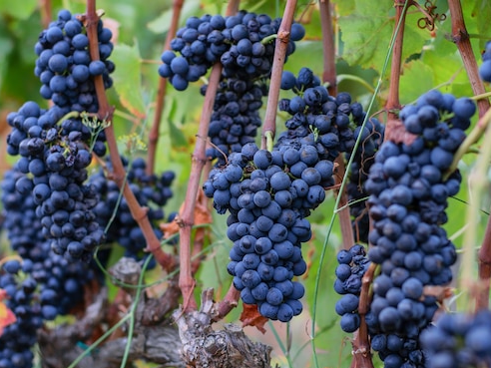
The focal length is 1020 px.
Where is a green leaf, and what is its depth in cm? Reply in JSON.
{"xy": [129, 78], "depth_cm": 100.7}
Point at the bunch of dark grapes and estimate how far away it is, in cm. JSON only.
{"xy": [413, 231], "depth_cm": 60.7}
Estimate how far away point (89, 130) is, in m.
0.833
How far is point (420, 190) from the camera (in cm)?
60.7
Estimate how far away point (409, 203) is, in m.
0.610
